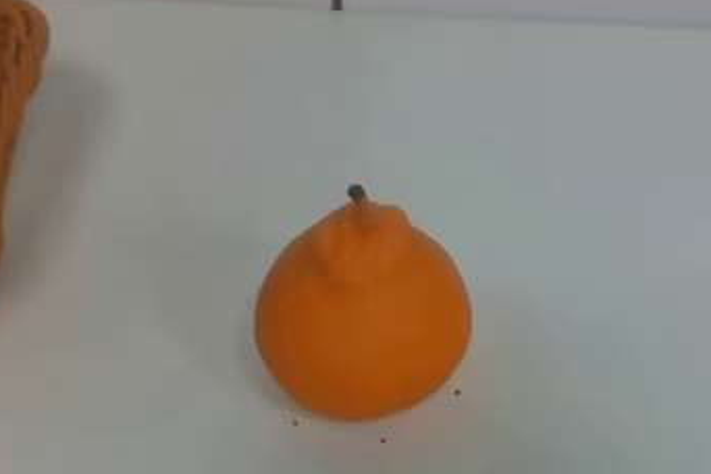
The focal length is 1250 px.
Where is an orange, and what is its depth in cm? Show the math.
Pixel: (362, 312)
Edge pixels: (287, 393), (436, 244)
Apparent size = sqrt((436 - 287)^2 + (393 - 244)^2) = 211 px
Real size: about 8.1 cm
Depth = focal length * real size / apparent size = 1250 * 8.1 / 211 = 48.0 cm
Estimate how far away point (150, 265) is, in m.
0.566
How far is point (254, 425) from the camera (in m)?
0.499
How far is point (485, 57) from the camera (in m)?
0.653
